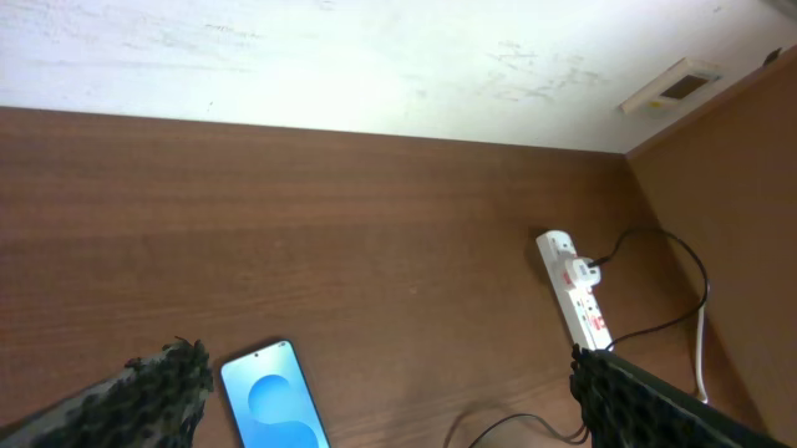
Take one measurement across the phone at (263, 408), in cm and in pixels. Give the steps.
Physical size ≈ 7.3 cm
Edge pixels: (234, 419), (309, 392)
Apparent size = √((309 − 234)² + (419 − 392)²) = 80 px
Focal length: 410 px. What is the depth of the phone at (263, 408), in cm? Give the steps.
Distance from the camera = focal length × physical size / apparent size = 410 × 7.3 / 80 = 37.4 cm
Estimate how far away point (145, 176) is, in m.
0.443
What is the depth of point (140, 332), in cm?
37.9
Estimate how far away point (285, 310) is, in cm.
45.0
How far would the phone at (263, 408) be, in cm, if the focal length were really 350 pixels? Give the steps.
Distance from the camera = focal length × physical size / apparent size = 350 × 7.3 / 80 = 31.9 cm
